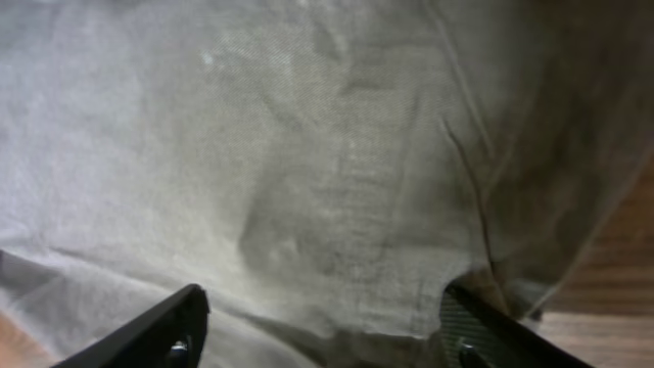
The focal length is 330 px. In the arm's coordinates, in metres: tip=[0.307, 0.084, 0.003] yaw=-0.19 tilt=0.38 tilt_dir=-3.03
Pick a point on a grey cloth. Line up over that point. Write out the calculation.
Grey cloth: at (317, 156)
Where the gripper would land: (342, 263)
Gap right in the picture ≈ -0.011 m
Gap up in the picture ≈ 0.035 m
Picture right, in the arm's axes = (cos(yaw), sin(yaw)) = (cos(-0.19), sin(-0.19)) = (0.982, -0.189)
Picture up, in the arm's axes = (-sin(yaw), cos(yaw)) = (0.189, 0.982)
Move = gap right * picture right + gap up * picture up = -0.011 * (0.982, -0.189) + 0.035 * (0.189, 0.982) = (-0.004, 0.036) m
Target = tip + move = (0.307, 0.084) + (-0.004, 0.036) = (0.303, 0.120) m
Distance to move = sqrt((-0.004)^2 + 0.036^2) = 0.036 m
Lined up before the move (within 0.02 m)? 0.036 >= 0.02, so no
